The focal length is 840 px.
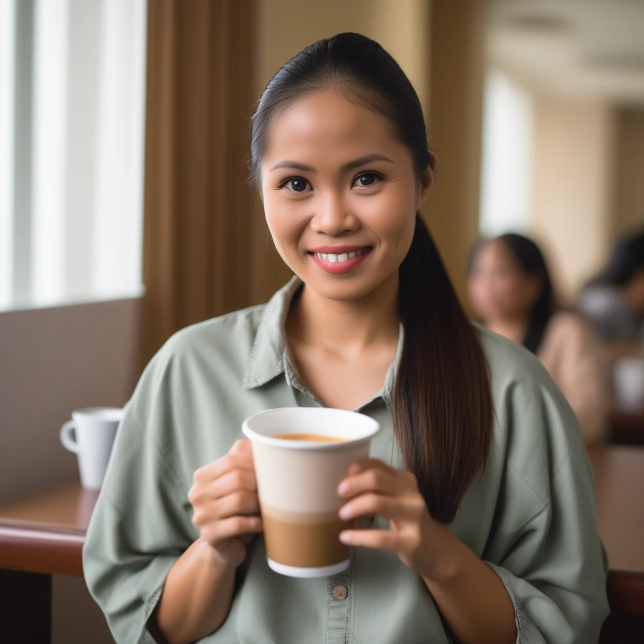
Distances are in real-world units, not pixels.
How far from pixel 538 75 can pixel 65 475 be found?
32.0 feet

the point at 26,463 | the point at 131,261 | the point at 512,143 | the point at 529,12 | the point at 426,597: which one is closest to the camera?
the point at 426,597

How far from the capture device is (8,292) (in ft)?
6.45

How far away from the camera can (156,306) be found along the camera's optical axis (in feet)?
7.45

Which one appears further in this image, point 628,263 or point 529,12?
point 529,12

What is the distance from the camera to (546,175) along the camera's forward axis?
43.9ft

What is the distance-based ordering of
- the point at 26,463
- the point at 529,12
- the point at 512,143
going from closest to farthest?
the point at 26,463 < the point at 529,12 < the point at 512,143

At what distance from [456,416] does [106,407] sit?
118 cm

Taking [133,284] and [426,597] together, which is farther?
[133,284]

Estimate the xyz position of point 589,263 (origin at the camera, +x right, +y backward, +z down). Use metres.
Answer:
(4.33, -13.58, -0.95)

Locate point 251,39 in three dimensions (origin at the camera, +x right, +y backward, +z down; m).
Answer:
(-0.23, -2.78, -0.93)

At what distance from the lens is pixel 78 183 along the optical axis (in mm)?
2148

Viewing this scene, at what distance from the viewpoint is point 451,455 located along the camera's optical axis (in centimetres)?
111

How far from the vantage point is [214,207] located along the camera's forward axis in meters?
2.59

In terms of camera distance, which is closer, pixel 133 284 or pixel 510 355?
pixel 510 355

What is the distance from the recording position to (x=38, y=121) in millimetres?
2029

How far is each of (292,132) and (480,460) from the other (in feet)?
1.64

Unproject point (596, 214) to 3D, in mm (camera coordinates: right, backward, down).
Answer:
(4542, -13898, -1785)

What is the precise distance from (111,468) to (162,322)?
1.10 metres

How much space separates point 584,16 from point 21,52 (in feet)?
20.8

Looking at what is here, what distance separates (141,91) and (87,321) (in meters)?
0.70

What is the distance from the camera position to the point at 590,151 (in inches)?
533

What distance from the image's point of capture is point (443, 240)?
545 centimetres
